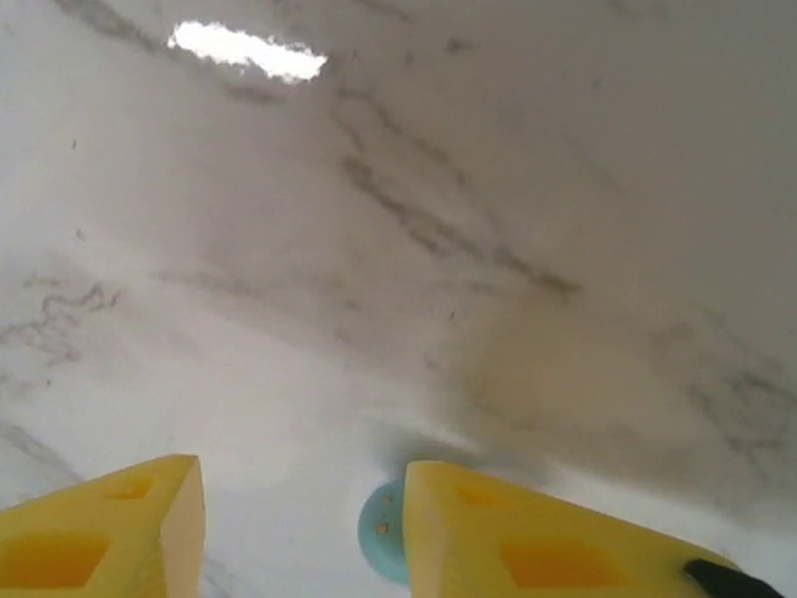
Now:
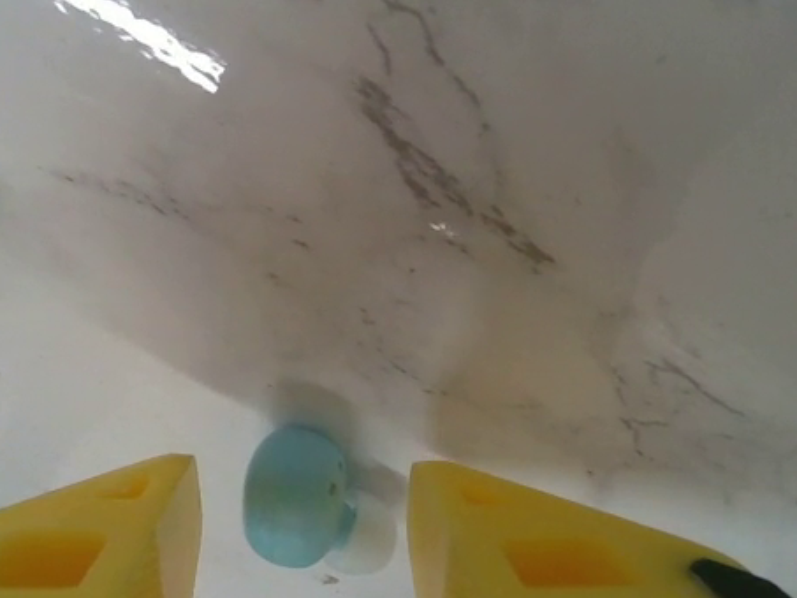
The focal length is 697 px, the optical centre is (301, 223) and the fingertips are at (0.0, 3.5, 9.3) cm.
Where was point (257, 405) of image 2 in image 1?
[367, 450]
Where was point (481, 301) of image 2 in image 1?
[526, 335]
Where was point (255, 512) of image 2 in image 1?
[374, 552]
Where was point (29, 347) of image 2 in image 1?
[183, 413]
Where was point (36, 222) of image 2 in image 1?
[154, 314]
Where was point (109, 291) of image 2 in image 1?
[223, 363]
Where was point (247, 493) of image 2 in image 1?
[364, 529]
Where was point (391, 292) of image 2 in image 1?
[442, 337]
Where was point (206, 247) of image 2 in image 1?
[279, 318]
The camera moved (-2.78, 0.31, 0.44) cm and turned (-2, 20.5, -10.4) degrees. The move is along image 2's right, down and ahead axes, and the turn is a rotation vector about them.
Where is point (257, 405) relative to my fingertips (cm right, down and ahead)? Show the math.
In image 1: (367, 450)
Lens distortion: small
Without the rotation = (367, 450) rotated by (2, -20.5, 10.4) degrees = (73, 417)
Parallax in x = 73 − 257 = -184 px
Pixels from centre = 73 − 301 = -228 px
Depth = (focal length × move right − pixels from centre × move ahead) / parallax = (697 × (-2.78) − (-228) × 0.44) / (-184) = (-1937.66 − (-100.32)) / (-184) = -1837.34 / (-184) = 10.0 cm
Right of the camera = (x − centre x) × depth / focal length = (257 − 301) × 10.0 / 697 = -0.6 cm
Down from the camera = (y − centre y) × depth / focal length = (405 − 223) × 10.0 / 697 = 2.6 cm
From the fingertips = (right, down, depth) − fingertips = (-0.6, 2.6, 10.0) − (0.0, 3.5, 9.3) = (-0.6, -0.9, 0.7) cm
Would closing now pinch that exact spot? maybe
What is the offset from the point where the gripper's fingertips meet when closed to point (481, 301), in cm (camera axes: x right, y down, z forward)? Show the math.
In image 1: (526, 335)
Lens distortion: small
Without the rotation = (526, 335) rotated by (2, -20.5, 10.4) degrees = (250, 321)
Parallax in x = 250 − 481 = -231 px
Pixels from centre = 250 − 301 = -51 px
Depth = (focal length × move right − pixels from centre × move ahead) / parallax = (697 × (-2.78) − (-51) × 0.44) / (-231) = (-1937.66 − (-22.44)) / (-231) = -1915.22 / (-231) = 8.3 cm
Right of the camera = (x − centre x) × depth / focal length = (481 − 301) × 8.3 / 697 = 2.1 cm
Down from the camera = (y − centre y) × depth / focal length = (301 − 223) × 8.3 / 697 = 0.9 cm
From the fingertips = (right, down, depth) − fingertips = (2.1, 0.9, 8.3) − (0.0, 3.5, 9.3) = (2.1, -2.6, -1.0) cm
Would closing now pinch that exact spot? no
